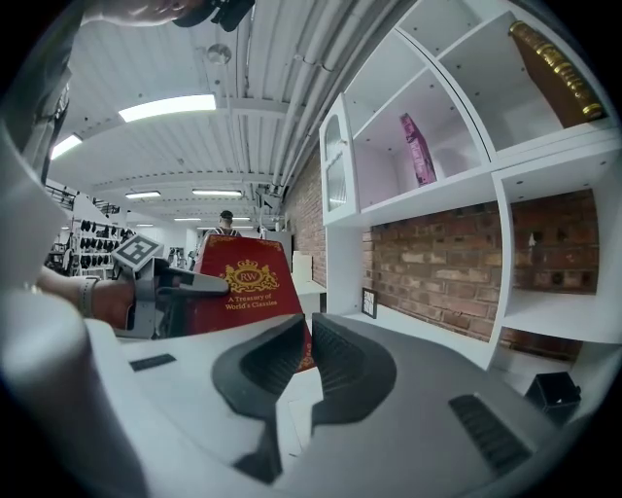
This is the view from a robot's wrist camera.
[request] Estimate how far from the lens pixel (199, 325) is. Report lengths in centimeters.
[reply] It's roughly 15.8cm from the lens.
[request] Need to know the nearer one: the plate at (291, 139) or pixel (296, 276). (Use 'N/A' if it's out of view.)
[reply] N/A
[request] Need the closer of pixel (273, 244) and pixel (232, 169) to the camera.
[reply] Pixel (273, 244) is nearer the lens.
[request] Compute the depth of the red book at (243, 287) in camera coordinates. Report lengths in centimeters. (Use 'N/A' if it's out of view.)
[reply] It's roughly 22.6cm from the lens.
